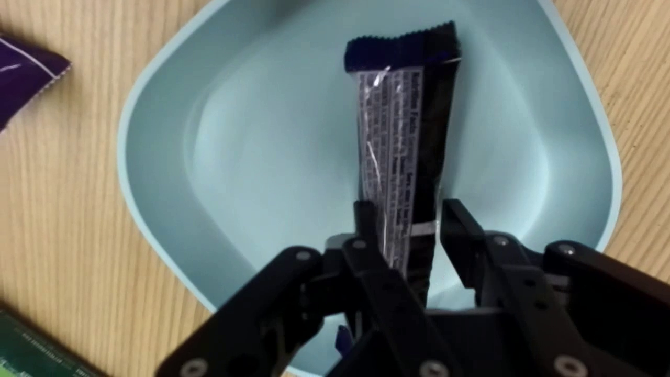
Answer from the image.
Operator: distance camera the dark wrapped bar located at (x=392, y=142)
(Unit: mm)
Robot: 153
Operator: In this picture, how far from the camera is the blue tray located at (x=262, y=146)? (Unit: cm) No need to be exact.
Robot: 18
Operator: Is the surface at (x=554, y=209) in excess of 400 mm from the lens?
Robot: No.
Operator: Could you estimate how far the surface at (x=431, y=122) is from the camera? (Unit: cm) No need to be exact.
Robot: 15
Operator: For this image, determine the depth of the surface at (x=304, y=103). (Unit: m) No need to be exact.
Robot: 0.17
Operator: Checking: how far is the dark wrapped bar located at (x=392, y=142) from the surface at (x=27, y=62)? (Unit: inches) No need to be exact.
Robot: 6
